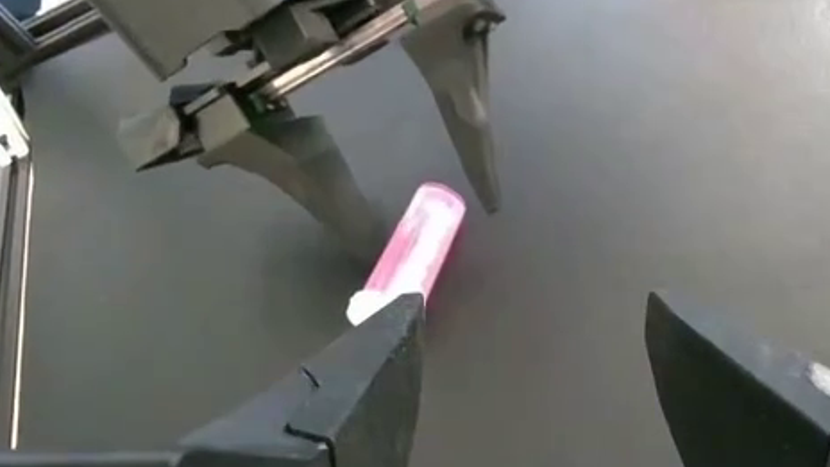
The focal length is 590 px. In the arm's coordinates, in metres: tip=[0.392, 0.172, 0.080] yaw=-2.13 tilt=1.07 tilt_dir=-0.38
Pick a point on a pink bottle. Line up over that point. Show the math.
Pink bottle: pixel (412, 260)
Spot straight below the gripper: (617, 462)
Offset right in the image ~ -0.066 m
Offset up in the image ~ 0.075 m
Image right, in the arm's axes = (cos(yaw), sin(yaw)) = (cos(-2.13), sin(-2.13)) = (-0.531, -0.848)
Image up, in the arm's axes = (-sin(yaw), cos(yaw)) = (0.848, -0.531)
Move = offset right * image right + offset up * image up = -0.066 * (-0.531, -0.848) + 0.075 * (0.848, -0.531) = (0.099, 0.016) m
New position = tip + move = (0.392, 0.172) + (0.099, 0.016) = (0.491, 0.188) m
Distance to move = sqrt(0.099**2 + 0.016**2) = 0.100 m
Lined up to begin with (within 0.02 m)? 0.100 >= 0.02, so no
